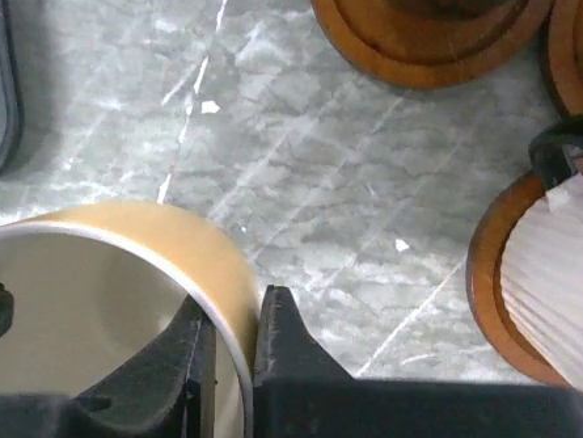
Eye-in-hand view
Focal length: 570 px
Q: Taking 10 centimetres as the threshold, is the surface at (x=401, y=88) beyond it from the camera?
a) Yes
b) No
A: a
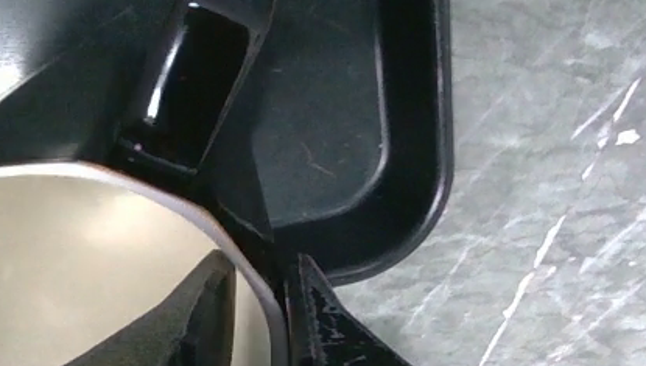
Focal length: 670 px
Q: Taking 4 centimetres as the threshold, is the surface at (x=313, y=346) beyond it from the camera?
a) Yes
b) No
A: a
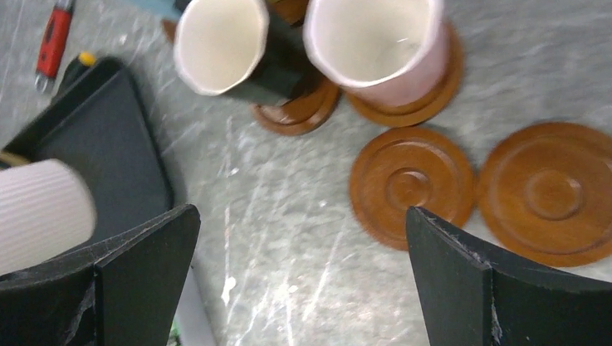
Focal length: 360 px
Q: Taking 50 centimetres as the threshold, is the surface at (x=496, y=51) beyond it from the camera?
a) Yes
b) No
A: b
